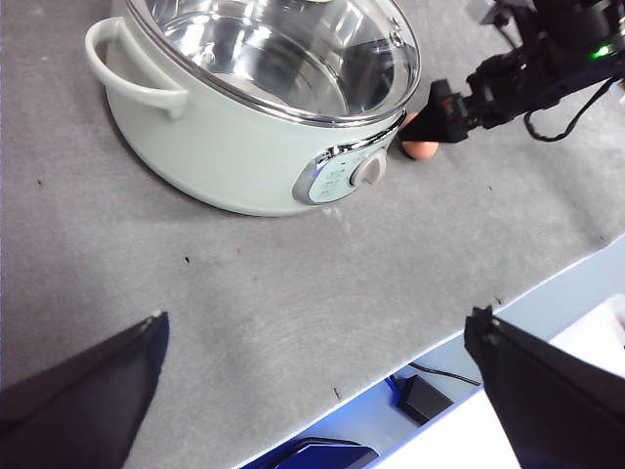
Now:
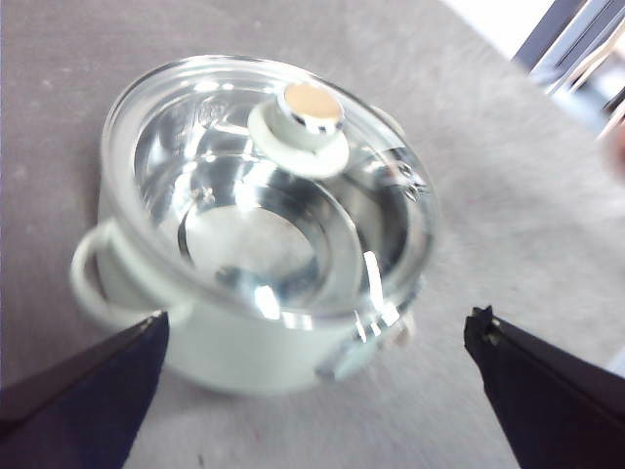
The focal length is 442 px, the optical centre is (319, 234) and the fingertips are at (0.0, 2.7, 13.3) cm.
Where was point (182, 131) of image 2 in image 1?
out of view
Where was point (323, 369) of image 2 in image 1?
[302, 188]
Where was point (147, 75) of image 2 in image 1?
out of view
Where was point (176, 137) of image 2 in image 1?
out of view
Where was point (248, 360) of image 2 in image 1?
[236, 160]
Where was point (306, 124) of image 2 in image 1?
out of view
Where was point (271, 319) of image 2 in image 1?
[260, 106]
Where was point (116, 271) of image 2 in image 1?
[124, 59]
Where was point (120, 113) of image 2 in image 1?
out of view
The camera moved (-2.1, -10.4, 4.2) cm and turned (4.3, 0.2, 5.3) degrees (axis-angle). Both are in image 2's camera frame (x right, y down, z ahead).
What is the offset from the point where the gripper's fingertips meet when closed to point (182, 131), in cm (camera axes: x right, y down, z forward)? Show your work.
In image 1: out of view, so can't triangulate
Depth by eye ≈ 34.2 cm
Right of the camera = (x − centre x) × depth ÷ focal length = (182 − 319) × 34.2 ÷ 442 = -10.6 cm
Down from the camera = (y − centre y) × depth ÷ focal length = (131 − 234) × 34.2 ÷ 442 = -8.0 cm
Offset = (right, down, depth) − fingertips = (-10.6, -8.0, 34.2) − (0.0, 2.7, 13.3) = (-10.6, -10.7, 20.9) cm
Between the fingers? no
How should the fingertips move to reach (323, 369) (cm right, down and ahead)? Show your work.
In image 1: (302, 188)
Lens distortion: small
Corrected for the turn = (302, 188) rotated by (-4.3, -0.2, -5.3) degrees = (298, 223)
Parallax in y = 223 − 369 = -146 px
Pixels from centre = 223 − 234 = -11 px
Depth = (focal length × move down − pixels from centre × move ahead) ÷ parallax = (442 × (-10.4) − (-11) × 4.2) ÷ (-146) = (-4596.8 − (-46.2)) ÷ (-146) = -4550.6 ÷ (-146) = 31.2 cm
Right of the camera = (x − centre x) × depth ÷ focal length = (323 − 319) × 31.2 ÷ 442 = 0.3 cm
Down from the camera = (y − centre y) × depth ÷ focal length = (369 − 234) × 31.2 ÷ 442 = 9.5 cm
Offset = (right, down, depth) − fingertips = (0.3, 9.5, 31.2) − (0.0, 2.7, 13.3) = (0.3, 6.8, 17.9) cm
Between the fingers? no
